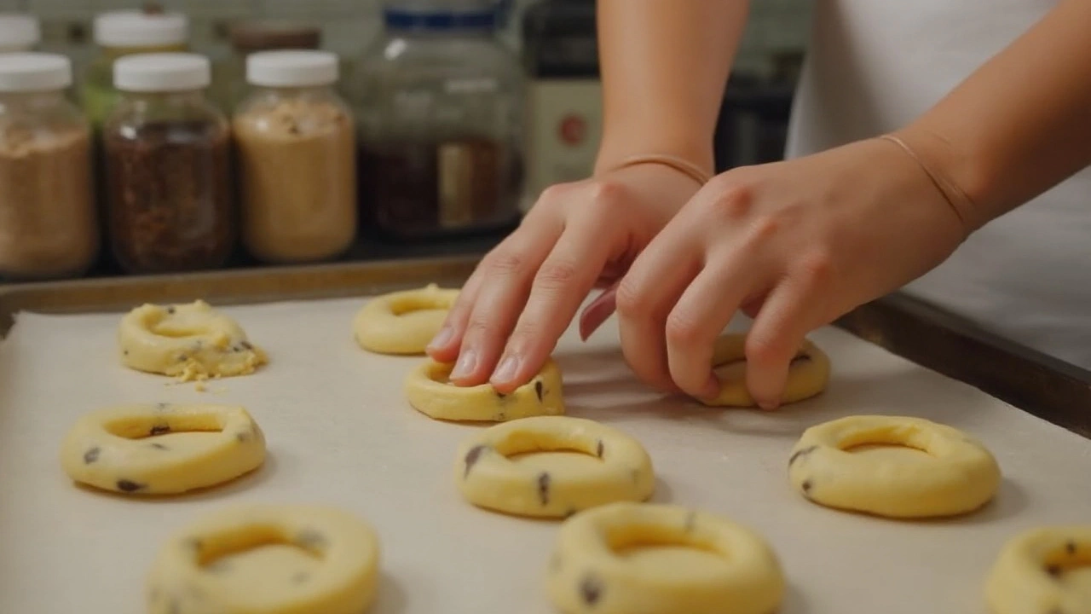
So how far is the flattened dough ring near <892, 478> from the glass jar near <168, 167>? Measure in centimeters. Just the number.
51.5
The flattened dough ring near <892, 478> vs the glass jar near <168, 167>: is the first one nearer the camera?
Yes.
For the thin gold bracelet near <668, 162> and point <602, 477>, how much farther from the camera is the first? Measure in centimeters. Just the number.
18.2
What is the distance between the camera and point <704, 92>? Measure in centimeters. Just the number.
104.6
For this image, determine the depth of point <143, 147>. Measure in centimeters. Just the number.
113.7
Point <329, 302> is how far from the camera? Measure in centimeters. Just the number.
109.5
